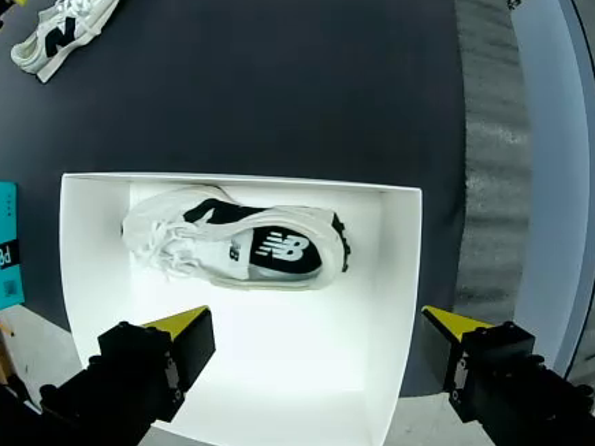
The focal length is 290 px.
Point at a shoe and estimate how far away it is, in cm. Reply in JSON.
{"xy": [190, 230], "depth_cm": 28.9}
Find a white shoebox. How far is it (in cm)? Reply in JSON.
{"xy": [300, 381], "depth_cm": 36.6}
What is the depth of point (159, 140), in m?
0.369
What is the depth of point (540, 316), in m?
0.361
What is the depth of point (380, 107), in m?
0.360
